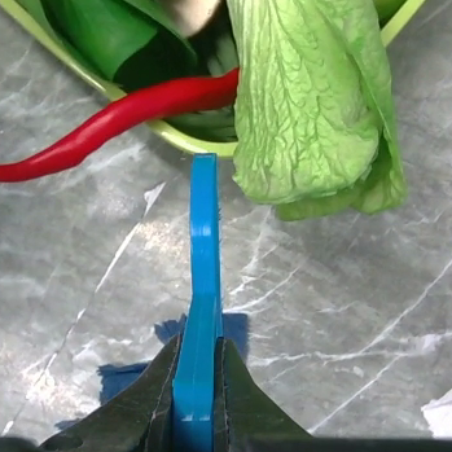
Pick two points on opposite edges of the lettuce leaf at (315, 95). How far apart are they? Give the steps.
Physical size ≈ 7.8 cm
Edges: (237, 99), (390, 92)
Size in the image = sqrt((390 - 237)^2 + (99 - 92)^2) = 153 px
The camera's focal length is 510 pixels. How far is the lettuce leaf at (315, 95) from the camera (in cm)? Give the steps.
Depth = focal length * physical size / size in the image = 510 * 7.8 / 153 = 26.0 cm
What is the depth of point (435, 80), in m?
0.387
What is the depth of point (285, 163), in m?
0.248
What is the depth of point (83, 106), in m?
0.403
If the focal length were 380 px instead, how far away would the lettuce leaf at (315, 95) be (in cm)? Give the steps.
Depth = focal length * physical size / size in the image = 380 * 7.8 / 153 = 19.4 cm
